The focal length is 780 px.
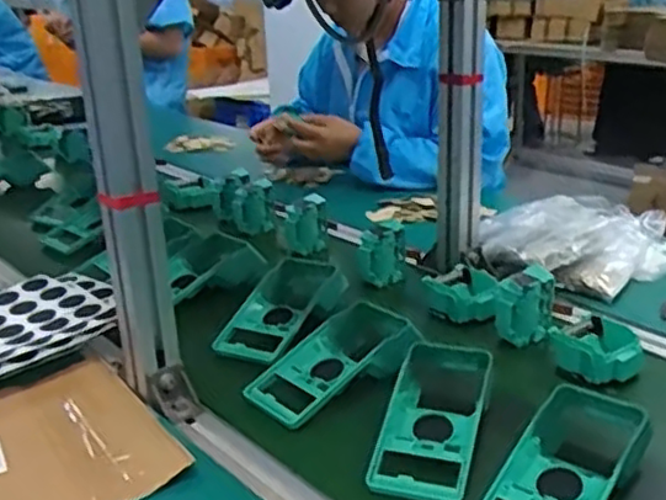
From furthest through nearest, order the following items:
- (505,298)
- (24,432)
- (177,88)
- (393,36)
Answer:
(177,88) → (393,36) → (505,298) → (24,432)

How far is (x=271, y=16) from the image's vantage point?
2.825 m

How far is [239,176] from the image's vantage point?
1331mm

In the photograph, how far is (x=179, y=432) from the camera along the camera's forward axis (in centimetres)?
71.7

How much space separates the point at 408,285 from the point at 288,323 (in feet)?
0.832

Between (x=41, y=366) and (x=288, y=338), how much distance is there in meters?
0.262

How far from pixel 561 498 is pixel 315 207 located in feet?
2.059

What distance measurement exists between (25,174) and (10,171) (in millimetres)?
29

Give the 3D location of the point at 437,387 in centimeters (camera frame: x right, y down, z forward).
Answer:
(11.2, 14.6, 83.4)

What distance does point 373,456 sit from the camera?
0.651m

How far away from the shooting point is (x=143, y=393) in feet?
2.548

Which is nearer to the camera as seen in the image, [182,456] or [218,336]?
[182,456]

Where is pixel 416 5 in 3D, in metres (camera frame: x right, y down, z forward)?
(0.153, -0.446, 1.430)

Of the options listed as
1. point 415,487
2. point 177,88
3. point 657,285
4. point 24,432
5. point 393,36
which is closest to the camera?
point 415,487

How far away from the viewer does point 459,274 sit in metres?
0.987

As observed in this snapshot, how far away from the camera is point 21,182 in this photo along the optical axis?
1581mm

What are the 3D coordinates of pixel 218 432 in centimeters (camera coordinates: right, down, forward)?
(-10.8, 17.3, 74.6)

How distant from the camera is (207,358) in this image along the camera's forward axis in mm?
890

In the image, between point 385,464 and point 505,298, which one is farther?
point 505,298

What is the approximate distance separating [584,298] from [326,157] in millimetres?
712

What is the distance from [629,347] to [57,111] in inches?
78.24

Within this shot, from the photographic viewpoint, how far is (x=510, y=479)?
618mm
